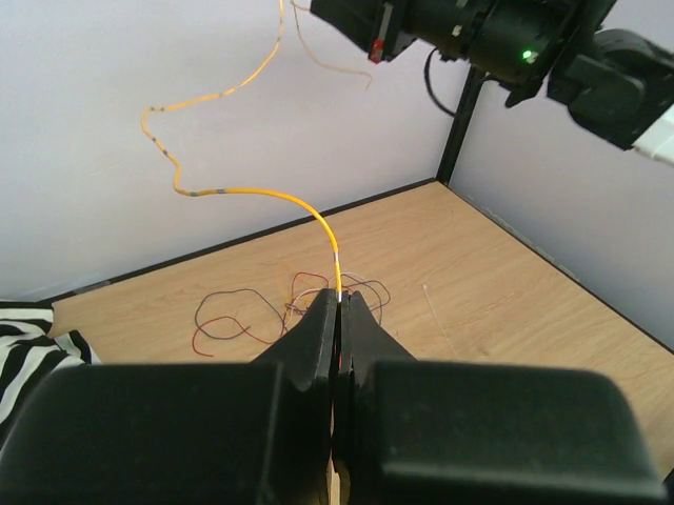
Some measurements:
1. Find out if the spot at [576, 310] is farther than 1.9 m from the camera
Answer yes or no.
No
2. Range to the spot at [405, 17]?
Roughly 0.315 m
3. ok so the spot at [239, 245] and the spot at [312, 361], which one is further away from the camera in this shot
The spot at [239, 245]
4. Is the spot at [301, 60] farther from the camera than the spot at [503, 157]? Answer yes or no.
No
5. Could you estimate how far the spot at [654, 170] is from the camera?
Roughly 0.730 m
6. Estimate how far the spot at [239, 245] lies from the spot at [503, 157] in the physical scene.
Roughly 0.644 m
